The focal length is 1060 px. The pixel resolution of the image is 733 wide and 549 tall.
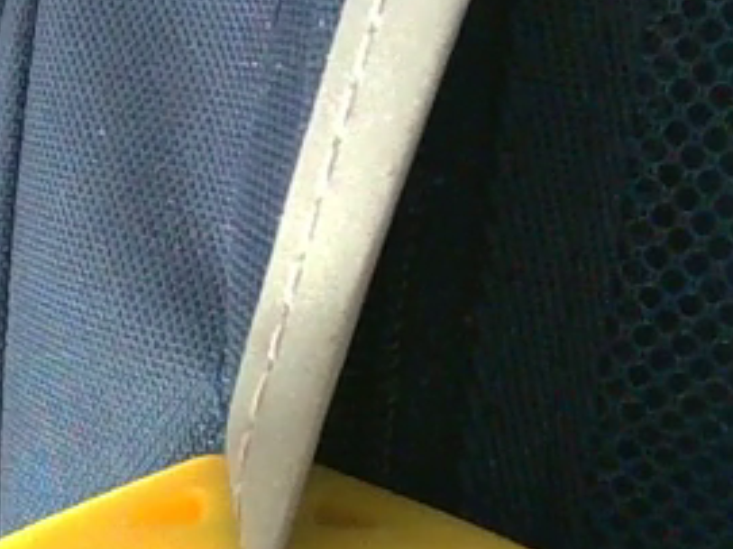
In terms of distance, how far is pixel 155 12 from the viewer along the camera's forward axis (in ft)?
0.346

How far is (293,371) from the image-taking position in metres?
0.075

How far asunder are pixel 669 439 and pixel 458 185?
0.085 ft

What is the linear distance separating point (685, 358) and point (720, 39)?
0.025 meters

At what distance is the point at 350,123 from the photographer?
0.070 m

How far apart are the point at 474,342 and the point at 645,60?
0.027 meters

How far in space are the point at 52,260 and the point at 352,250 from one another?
0.056 meters

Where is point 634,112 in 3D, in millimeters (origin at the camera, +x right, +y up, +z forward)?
(21, 13, 87)

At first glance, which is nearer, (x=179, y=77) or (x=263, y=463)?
(x=263, y=463)

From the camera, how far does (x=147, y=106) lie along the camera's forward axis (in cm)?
10.6

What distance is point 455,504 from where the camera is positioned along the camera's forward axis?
0.094m

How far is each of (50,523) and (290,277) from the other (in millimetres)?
26

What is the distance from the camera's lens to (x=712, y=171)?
0.086m

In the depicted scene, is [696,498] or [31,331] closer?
[696,498]

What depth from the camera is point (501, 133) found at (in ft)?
0.297

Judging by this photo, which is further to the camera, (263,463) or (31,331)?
(31,331)

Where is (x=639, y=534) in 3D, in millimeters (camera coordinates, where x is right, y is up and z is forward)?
(22, -20, 91)

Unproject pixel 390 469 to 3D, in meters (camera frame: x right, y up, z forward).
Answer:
(0.002, -0.016, 0.093)

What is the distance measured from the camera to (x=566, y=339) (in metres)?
0.091

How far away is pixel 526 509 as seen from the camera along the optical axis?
0.306 ft
